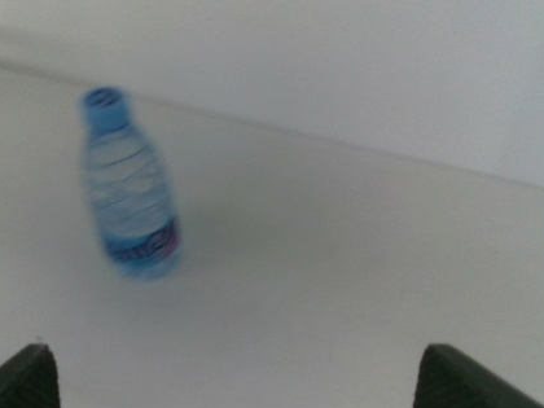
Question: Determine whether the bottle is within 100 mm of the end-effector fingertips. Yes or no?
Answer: no

